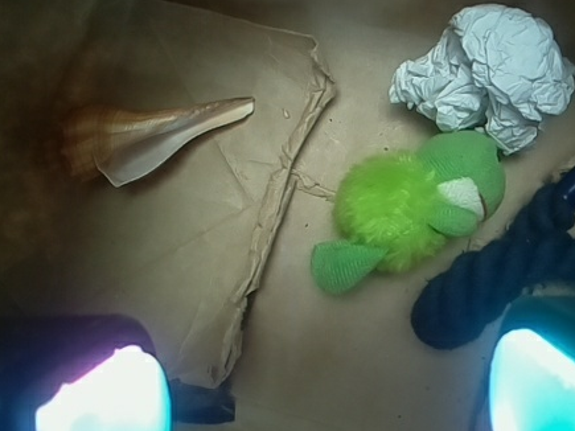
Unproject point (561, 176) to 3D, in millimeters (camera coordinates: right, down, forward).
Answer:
(119, -16, 181)

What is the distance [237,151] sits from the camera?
0.672 feet

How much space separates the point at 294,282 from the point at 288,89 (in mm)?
89

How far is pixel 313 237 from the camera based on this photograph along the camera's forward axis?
20.0 centimetres

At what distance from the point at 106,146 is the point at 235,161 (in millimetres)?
57

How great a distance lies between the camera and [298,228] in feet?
0.660

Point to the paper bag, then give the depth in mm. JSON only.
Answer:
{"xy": [21, 249], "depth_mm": 203}

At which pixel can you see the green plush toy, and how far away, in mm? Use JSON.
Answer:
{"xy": [398, 213], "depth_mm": 155}

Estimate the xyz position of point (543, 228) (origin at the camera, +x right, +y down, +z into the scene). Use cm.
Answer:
(10.0, 0.5, 16.4)

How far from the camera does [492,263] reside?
155mm

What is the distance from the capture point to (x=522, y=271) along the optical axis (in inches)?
6.02

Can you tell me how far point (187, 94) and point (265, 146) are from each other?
0.045 meters

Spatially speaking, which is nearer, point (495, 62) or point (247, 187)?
point (495, 62)

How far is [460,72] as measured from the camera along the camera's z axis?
148 millimetres

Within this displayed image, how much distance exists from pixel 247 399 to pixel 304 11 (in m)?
0.180

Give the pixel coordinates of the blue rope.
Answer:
[524,267]

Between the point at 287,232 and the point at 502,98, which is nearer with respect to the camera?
the point at 502,98

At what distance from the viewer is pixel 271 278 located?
0.667ft

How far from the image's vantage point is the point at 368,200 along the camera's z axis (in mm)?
157
